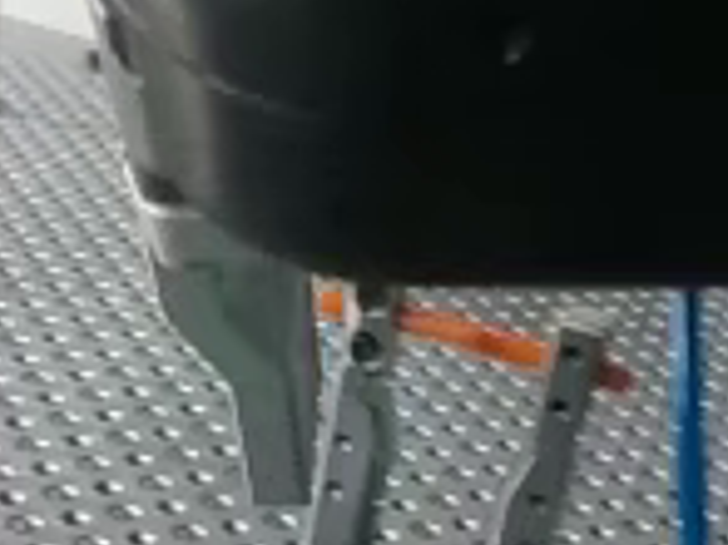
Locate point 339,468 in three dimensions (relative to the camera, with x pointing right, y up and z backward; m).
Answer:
(-0.003, -0.025, -0.189)

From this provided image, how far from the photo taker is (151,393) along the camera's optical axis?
1.655 ft

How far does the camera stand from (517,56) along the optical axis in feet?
0.261

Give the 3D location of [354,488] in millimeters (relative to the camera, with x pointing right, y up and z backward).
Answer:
(-1, -27, -189)

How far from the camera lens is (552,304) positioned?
0.629m

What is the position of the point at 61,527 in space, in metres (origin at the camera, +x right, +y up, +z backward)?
(-0.084, -0.071, -0.421)

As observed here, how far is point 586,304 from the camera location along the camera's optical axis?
2.097ft

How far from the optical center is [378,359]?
0.182 m

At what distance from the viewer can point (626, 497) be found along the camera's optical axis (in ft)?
1.608

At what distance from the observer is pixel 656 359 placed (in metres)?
0.604

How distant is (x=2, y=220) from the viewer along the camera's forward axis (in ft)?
2.055

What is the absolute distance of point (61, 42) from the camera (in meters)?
0.883
